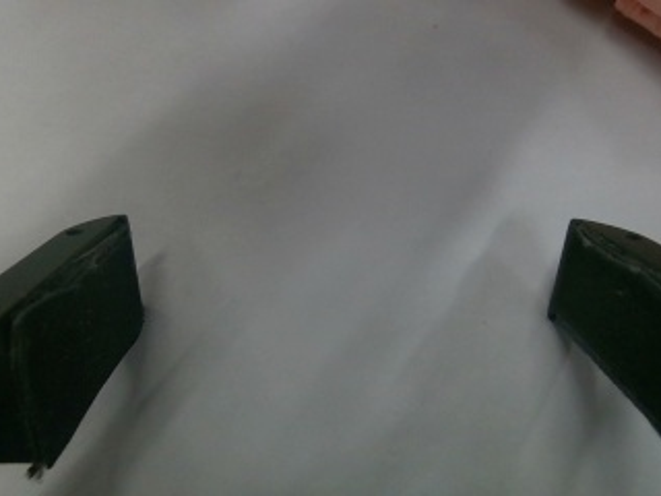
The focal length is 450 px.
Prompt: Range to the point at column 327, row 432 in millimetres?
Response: 88 millimetres

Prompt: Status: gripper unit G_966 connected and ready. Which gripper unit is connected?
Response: The connected gripper unit is G_966.

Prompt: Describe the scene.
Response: Two dark gripper fingers reach in from the left and right over a plain, pale surface. Soft shadows fall across the surface, and the space between the fingers is empty. A small part of a pinkish-orange object shows in the top right corner.

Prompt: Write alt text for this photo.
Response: An open pair of dark gripper fingers over a pale, shadowed surface.

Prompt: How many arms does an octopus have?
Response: An octopus has eight arms.

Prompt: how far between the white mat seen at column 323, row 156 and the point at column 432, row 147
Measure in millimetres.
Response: 29 millimetres

